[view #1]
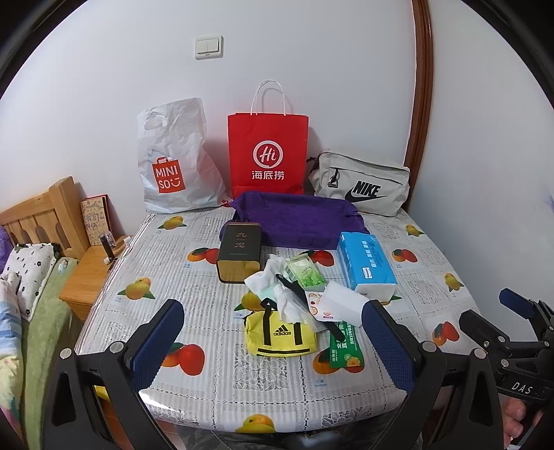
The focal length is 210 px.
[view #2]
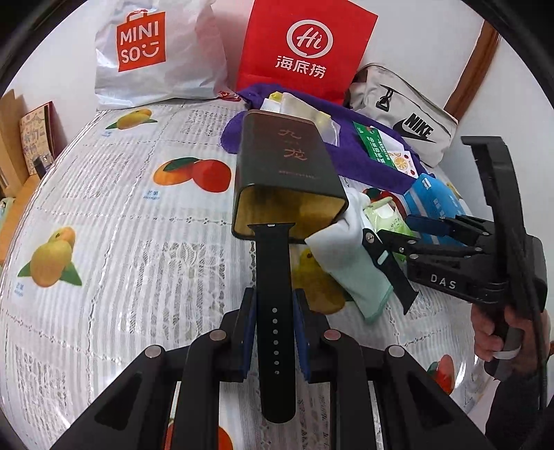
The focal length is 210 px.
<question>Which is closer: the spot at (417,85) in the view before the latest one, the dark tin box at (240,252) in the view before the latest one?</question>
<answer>the dark tin box at (240,252) in the view before the latest one</answer>
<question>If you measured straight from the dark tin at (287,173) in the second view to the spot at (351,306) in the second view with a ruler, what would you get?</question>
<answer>11.7cm</answer>
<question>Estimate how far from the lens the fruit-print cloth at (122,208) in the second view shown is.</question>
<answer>15.9cm</answer>
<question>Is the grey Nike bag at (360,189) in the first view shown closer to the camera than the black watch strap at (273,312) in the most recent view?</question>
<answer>no</answer>
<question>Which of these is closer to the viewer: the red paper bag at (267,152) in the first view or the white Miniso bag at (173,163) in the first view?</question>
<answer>the white Miniso bag</answer>
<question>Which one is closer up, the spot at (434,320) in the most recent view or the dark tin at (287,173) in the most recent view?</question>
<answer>the dark tin at (287,173) in the most recent view</answer>
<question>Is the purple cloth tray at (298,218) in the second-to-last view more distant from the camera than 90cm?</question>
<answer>no</answer>
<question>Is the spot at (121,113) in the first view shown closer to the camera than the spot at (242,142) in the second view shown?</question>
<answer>no</answer>
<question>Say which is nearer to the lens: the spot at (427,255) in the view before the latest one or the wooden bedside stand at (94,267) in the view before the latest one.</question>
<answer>the spot at (427,255) in the view before the latest one</answer>
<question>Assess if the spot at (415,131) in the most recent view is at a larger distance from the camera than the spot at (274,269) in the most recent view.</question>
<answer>yes</answer>
